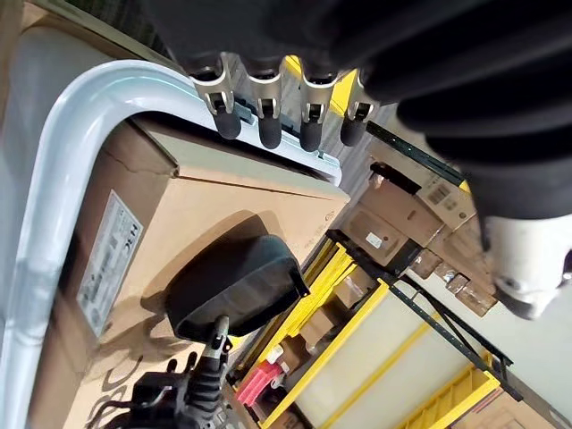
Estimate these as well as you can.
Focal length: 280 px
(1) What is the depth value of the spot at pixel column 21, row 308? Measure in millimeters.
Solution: Estimated at 235 mm.
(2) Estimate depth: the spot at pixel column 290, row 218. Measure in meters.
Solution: Approximately 0.379 m.
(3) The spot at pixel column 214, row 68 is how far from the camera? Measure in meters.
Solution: Close to 0.098 m.
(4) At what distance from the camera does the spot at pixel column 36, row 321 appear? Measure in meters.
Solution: Looks like 0.245 m.
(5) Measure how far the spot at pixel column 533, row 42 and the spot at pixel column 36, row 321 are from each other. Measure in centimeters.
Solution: They're about 35.9 cm apart.
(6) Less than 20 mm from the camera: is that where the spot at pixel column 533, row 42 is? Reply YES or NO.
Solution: NO.
